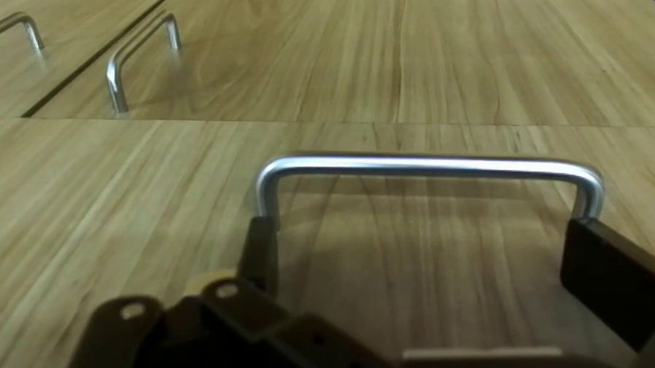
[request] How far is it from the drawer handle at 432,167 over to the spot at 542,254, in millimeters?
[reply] ~45 mm
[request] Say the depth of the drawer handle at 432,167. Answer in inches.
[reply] ~6.5 in
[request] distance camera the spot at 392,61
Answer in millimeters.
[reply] ~357 mm
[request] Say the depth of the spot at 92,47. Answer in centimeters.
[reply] ~39.9 cm
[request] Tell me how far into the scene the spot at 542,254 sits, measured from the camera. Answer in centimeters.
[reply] ~16.9 cm
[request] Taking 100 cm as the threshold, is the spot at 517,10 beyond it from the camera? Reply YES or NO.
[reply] NO
